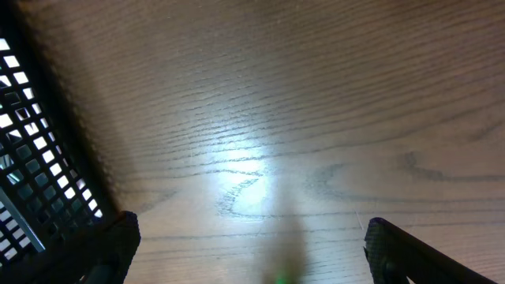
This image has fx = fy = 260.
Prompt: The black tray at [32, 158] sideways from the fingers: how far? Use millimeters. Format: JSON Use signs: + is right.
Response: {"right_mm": -163}

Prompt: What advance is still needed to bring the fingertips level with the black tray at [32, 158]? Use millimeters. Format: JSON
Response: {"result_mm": 94}

